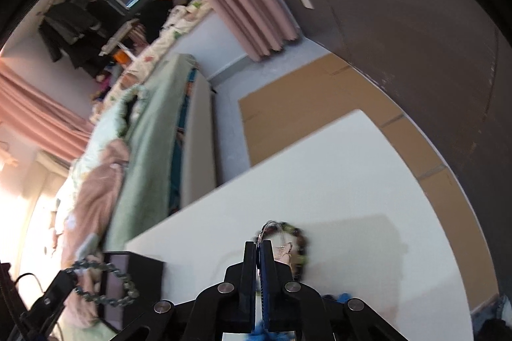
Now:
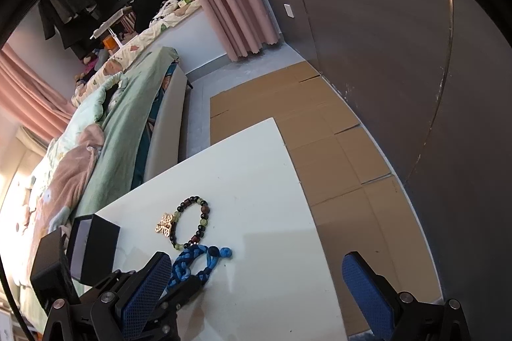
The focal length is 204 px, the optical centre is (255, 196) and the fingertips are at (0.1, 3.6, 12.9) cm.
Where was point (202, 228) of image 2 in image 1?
[301, 269]
